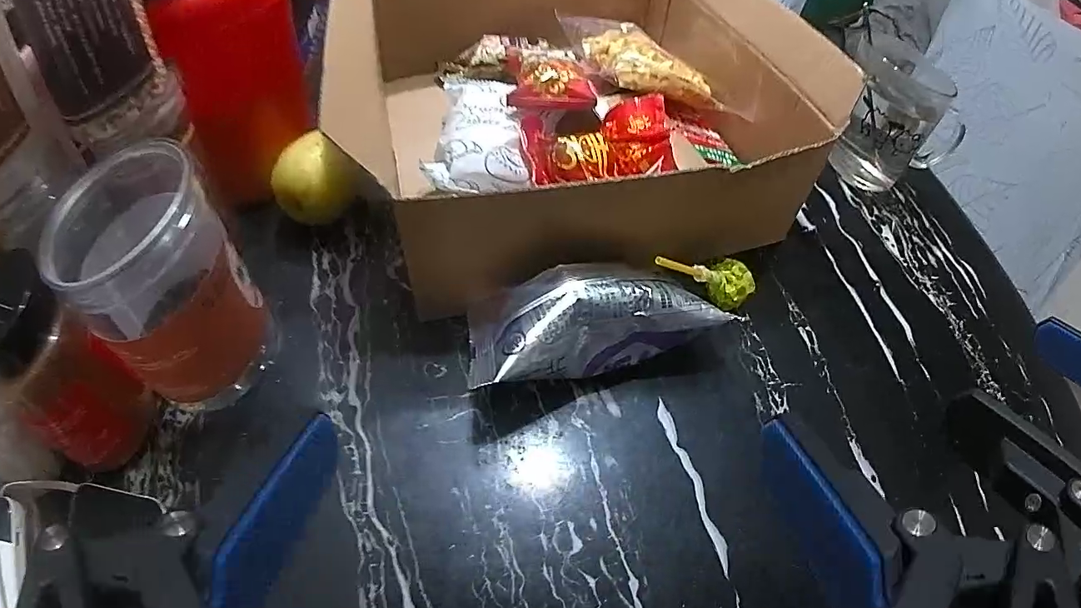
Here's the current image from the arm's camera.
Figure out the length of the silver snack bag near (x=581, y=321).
11.4 centimetres

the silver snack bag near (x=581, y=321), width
5.0 centimetres

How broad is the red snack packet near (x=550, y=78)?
4.2 centimetres

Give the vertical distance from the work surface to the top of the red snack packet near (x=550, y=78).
6.9 centimetres

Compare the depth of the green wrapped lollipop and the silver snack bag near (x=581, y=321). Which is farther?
the green wrapped lollipop

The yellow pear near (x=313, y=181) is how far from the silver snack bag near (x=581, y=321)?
16.3 centimetres

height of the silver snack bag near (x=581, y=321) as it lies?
5.0 centimetres

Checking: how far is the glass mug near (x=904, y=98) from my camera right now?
27.7 centimetres

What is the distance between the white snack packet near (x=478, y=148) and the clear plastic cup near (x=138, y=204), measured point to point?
18.6 centimetres

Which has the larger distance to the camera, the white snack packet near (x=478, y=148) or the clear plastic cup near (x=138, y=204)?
the white snack packet

